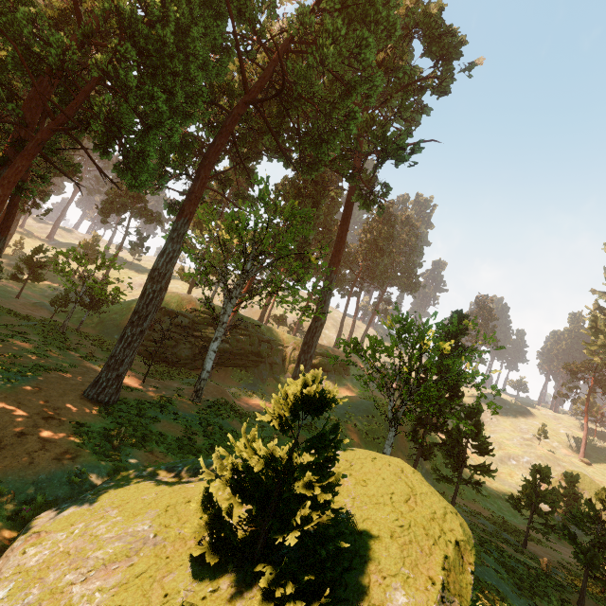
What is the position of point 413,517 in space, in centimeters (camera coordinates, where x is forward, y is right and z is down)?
(670, 244, 474)

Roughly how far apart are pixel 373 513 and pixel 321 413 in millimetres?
2835

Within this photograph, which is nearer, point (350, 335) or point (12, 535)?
point (12, 535)

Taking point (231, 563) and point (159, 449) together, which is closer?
point (231, 563)

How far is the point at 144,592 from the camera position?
5.11 metres

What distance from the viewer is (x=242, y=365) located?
1459 inches

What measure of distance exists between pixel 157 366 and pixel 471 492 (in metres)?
34.1

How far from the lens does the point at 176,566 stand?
5578 millimetres

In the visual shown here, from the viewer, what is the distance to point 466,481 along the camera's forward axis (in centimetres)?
2320

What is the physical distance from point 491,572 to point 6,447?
68.6ft

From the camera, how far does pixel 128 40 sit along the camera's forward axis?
45.9 ft

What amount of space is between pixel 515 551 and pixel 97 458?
26.8 metres

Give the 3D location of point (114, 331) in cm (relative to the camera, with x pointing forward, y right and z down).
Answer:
(3394, -2116, 323)

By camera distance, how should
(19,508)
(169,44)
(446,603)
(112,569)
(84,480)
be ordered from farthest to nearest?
(169,44), (84,480), (19,508), (112,569), (446,603)

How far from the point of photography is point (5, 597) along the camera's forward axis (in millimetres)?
5340

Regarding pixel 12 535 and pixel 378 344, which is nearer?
pixel 12 535

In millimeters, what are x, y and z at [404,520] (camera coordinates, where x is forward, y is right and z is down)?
(6551, 2201, 4698)

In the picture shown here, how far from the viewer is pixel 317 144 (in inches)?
799

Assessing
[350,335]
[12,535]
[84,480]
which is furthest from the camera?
[350,335]

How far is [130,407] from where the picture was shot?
52.7 ft

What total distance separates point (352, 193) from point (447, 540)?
93.4ft

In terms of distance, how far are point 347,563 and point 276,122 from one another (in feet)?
92.6

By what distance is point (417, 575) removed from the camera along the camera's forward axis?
5395 millimetres
